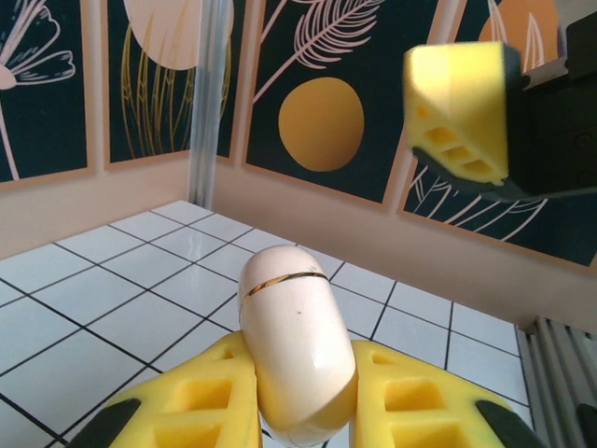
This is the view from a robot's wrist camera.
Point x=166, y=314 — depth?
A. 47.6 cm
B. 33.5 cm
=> A
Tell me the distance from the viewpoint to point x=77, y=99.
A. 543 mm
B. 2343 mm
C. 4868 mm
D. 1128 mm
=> A
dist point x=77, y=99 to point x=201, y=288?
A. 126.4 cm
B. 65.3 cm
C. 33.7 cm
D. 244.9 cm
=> C
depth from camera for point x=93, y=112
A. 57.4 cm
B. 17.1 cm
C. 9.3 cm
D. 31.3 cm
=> A
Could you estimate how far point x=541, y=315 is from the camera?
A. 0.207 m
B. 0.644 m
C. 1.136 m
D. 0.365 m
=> B
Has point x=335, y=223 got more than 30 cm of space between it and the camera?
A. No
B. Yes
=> B
